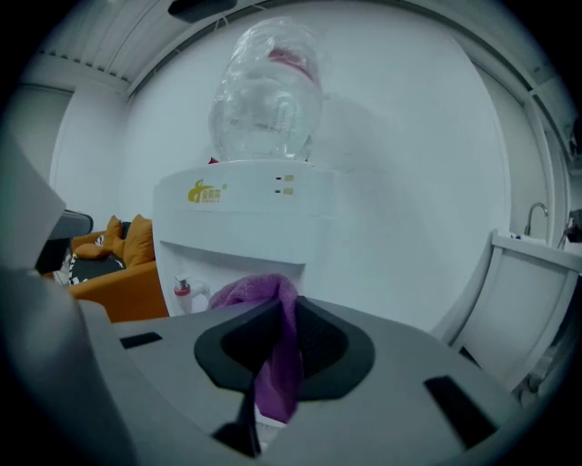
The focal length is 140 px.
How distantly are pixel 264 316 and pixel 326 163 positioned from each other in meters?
0.488

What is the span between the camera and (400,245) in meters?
0.389

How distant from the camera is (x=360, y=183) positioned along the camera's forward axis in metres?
0.423

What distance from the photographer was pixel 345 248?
43.6cm

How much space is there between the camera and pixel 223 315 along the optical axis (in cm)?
7.1

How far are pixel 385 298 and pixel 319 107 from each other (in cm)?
75.0

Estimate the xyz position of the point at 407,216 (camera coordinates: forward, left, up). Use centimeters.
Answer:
(38.8, -40.1, 5.3)

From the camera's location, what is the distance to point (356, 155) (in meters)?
0.418

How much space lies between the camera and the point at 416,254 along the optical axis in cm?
37.2

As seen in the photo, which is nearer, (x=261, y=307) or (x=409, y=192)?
(x=261, y=307)

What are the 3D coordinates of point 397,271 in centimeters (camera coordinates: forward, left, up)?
(38.6, -36.0, -13.7)

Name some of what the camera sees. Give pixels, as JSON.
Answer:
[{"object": "purple cloth", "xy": [273, 365]}, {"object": "red-capped tap", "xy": [185, 290]}, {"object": "white water dispenser", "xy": [242, 204]}]

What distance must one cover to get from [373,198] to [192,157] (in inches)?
35.58

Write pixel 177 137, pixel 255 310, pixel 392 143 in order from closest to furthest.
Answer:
pixel 255 310 < pixel 392 143 < pixel 177 137

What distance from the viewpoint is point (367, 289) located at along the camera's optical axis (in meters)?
0.410

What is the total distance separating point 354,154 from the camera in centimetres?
41.9

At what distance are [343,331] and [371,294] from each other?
1.489 feet

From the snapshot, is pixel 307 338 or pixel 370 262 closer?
pixel 307 338
